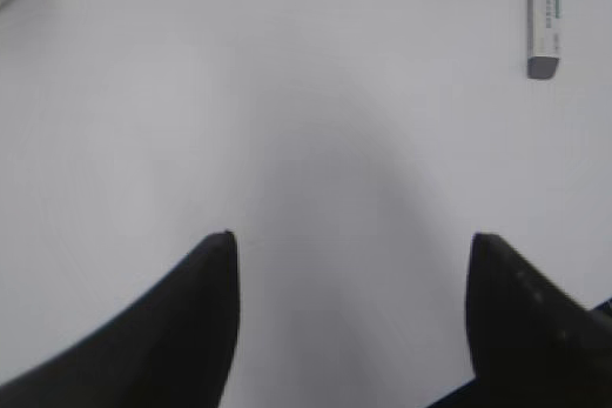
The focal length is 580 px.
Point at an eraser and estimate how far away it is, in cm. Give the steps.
Location: (544, 17)
Edge pixels: (529, 23), (558, 23)
Apparent size = 558 - 529 = 29 px
Real size ≈ 1.7 cm
Distance = focal length × real size / apparent size = 580 × 1.7 / 29 = 34.0 cm
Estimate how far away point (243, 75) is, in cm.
31.5
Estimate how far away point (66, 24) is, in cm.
30.7
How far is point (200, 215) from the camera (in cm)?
30.2
